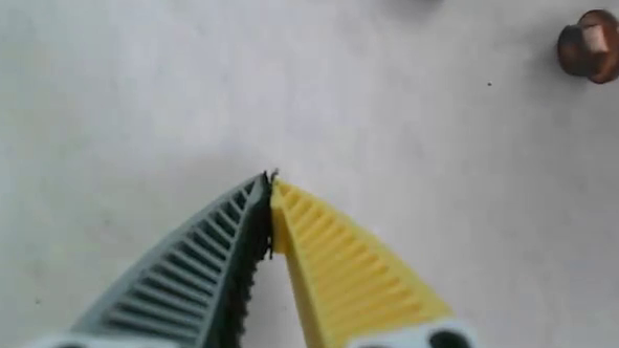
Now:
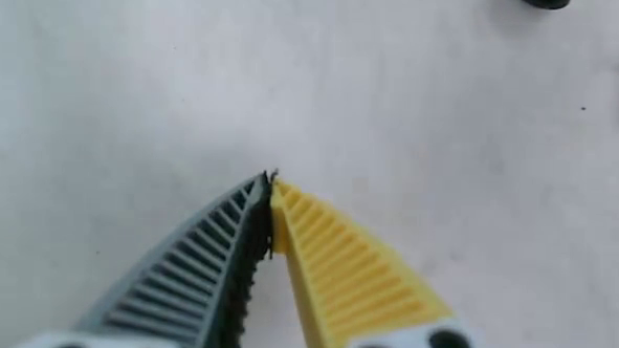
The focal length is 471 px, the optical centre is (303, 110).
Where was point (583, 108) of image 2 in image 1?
[490, 83]
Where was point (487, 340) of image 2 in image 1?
hidden
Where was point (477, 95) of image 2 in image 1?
[387, 87]
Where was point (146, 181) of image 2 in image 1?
[75, 225]
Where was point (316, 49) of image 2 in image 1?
[228, 66]
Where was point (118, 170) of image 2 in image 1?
[46, 218]
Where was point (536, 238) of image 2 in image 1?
[462, 215]
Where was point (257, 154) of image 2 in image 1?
[183, 179]
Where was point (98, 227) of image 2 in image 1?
[34, 279]
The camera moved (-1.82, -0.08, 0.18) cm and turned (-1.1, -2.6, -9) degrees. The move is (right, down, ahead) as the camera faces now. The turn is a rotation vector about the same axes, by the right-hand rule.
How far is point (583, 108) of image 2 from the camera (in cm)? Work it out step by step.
Same point in image 1: (490, 83)
Lens distortion: small
Without the rotation = (490, 83) rotated by (1.1, 2.6, 9) degrees = (518, 105)
Disparity in x = 518 - 583 = -65 px
Pixels from centre = 518 - 303 = 215 px
Depth = (focal length * move right - pixels from centre * move ahead) / disparity = (471 * (-1.82) - 215 * 0.18) / (-65) = (-857.22 - 38.7) / (-65) = -895.92 / (-65) = 13.8 cm
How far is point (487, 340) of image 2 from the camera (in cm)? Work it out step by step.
Same point in image 1: hidden, so can't triangulate
Depth: about 12.8 cm
